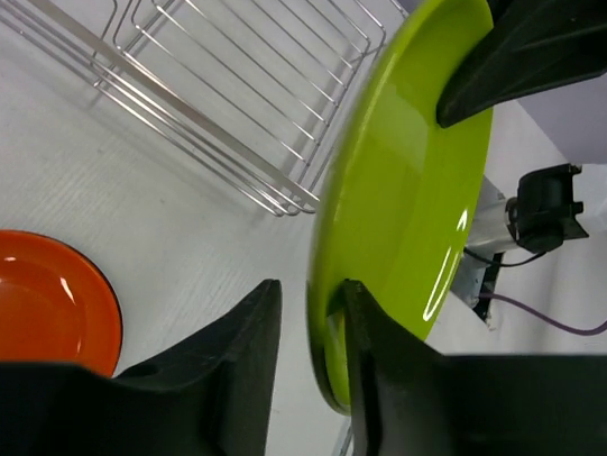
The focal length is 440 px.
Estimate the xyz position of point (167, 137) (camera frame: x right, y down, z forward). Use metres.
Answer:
(-0.124, -0.082, 0.409)

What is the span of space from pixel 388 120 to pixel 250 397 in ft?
0.358

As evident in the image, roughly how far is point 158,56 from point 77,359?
27.8cm

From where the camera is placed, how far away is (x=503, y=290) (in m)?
0.618

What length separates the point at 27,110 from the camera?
355mm

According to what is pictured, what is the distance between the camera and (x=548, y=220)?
1.517 feet

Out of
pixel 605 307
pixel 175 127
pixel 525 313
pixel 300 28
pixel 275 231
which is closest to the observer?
pixel 175 127

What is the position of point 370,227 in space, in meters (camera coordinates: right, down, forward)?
(0.027, 0.000, 0.171)

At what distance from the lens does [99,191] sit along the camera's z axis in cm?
37.0

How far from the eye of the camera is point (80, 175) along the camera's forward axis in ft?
1.196

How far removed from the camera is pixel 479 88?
17.4 cm

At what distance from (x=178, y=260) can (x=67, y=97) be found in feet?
0.530

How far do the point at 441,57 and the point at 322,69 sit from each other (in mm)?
398

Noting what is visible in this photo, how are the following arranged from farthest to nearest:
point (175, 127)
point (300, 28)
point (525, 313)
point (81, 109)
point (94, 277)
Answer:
point (525, 313) > point (300, 28) > point (175, 127) > point (81, 109) > point (94, 277)

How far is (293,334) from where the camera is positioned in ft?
1.427

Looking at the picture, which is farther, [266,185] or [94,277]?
[266,185]

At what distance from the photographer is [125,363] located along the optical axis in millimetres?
350

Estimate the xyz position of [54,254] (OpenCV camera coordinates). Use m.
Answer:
(-0.181, 0.019, 0.326)

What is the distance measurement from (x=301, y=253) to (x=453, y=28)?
1.085 ft

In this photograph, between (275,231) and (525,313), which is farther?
(525,313)

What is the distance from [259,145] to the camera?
463mm

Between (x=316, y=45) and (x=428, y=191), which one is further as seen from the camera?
(x=316, y=45)

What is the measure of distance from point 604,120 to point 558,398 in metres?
0.840
